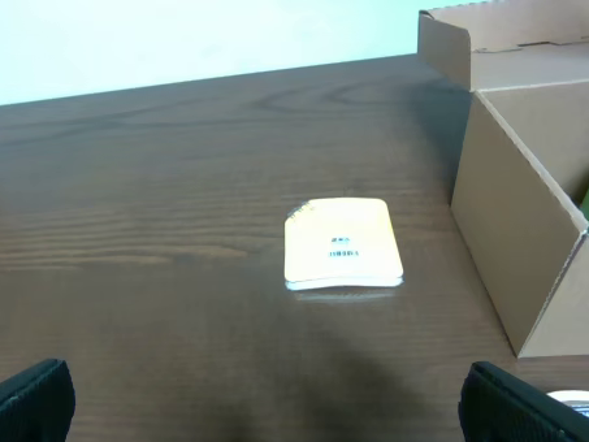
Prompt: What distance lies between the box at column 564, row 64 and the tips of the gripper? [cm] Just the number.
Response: 34

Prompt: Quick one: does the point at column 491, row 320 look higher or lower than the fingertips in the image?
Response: higher

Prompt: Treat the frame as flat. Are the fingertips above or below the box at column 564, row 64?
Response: below

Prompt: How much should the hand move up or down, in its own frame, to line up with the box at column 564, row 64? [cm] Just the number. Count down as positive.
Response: -5

